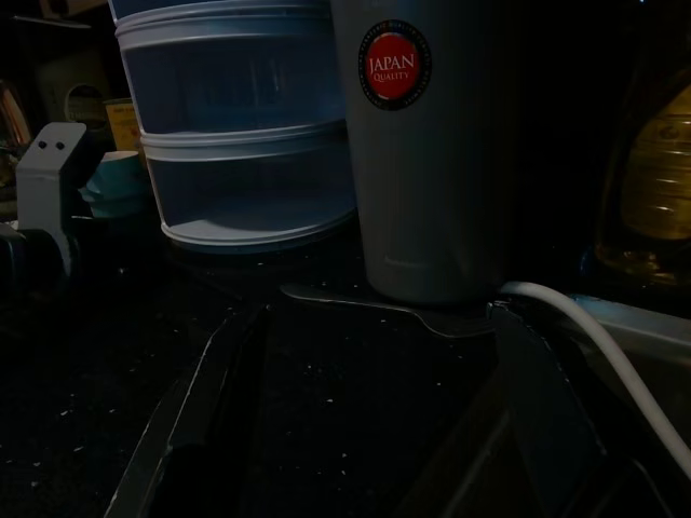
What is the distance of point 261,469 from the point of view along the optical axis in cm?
18.7

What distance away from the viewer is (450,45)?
0.763 feet

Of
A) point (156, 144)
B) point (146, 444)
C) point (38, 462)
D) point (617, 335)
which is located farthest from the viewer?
point (156, 144)

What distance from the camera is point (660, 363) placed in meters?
0.281

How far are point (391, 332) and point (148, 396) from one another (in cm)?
14.6

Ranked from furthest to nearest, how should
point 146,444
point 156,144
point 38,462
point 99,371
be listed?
point 156,144 → point 99,371 → point 38,462 → point 146,444

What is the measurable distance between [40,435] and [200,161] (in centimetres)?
24.0

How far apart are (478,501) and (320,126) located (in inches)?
12.34

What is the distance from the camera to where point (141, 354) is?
271 millimetres

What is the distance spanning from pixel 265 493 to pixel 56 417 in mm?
127

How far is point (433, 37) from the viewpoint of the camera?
0.232m

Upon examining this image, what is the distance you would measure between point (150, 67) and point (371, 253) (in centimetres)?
29.5

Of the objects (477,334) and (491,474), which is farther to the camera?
(477,334)

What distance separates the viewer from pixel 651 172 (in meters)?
0.319

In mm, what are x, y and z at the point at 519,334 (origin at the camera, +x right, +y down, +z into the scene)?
(37, 18, 91)

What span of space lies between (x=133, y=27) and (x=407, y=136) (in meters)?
0.270

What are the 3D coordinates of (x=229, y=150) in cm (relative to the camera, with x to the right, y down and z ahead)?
(-10.0, -8.6, 37.6)

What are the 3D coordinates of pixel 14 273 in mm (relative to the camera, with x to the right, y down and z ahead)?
(-208, 15, 271)

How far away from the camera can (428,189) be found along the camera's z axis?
0.266 m

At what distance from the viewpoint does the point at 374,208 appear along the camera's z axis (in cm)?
29.6

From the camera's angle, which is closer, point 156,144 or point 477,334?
point 477,334

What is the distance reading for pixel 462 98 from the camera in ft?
0.796

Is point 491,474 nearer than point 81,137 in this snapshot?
Yes
